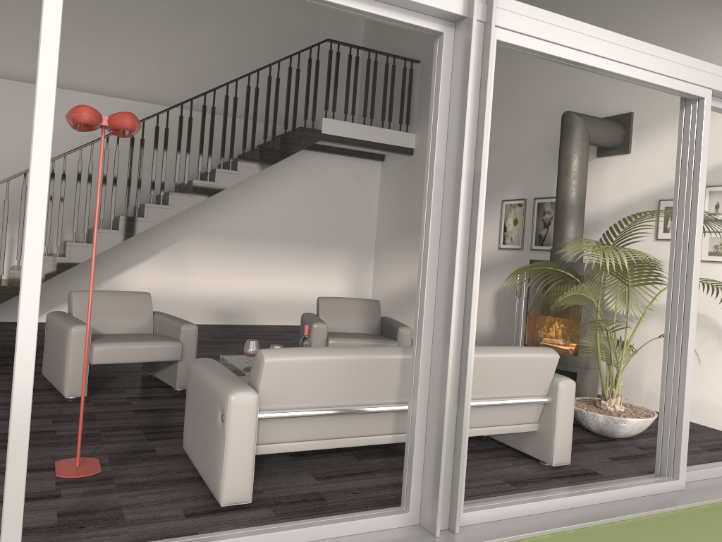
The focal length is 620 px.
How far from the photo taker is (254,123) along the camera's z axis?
8.18 m

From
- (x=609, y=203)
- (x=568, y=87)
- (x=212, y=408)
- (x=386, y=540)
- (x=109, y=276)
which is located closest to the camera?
(x=386, y=540)

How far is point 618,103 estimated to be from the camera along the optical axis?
19.7 feet

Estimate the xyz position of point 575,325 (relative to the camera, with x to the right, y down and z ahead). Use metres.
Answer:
(2.01, 0.74, 5.86)

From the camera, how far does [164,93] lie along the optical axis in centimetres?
957

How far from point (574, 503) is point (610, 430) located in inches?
58.7

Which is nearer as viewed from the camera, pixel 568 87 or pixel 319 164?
pixel 568 87

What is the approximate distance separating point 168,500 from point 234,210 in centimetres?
654

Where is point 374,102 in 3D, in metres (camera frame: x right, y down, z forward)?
(0.19, -2.07, 8.97)

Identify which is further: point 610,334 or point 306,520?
point 610,334

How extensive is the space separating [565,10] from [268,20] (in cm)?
529

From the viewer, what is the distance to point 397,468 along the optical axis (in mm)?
3473

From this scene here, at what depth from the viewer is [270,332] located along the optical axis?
856cm

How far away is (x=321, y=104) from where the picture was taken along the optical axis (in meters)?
10.8

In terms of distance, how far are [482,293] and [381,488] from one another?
4706 millimetres

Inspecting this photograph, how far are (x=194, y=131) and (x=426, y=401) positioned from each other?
7.01 m

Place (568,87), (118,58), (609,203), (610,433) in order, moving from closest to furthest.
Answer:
(610,433), (609,203), (568,87), (118,58)

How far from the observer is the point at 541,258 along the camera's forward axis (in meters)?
6.77

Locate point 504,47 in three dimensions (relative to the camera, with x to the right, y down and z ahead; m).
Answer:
(0.65, -0.91, 2.85)

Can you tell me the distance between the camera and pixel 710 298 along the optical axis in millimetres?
5047

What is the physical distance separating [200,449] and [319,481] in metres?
0.63

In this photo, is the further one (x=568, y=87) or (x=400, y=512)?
(x=568, y=87)

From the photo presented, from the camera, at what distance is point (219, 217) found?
900cm
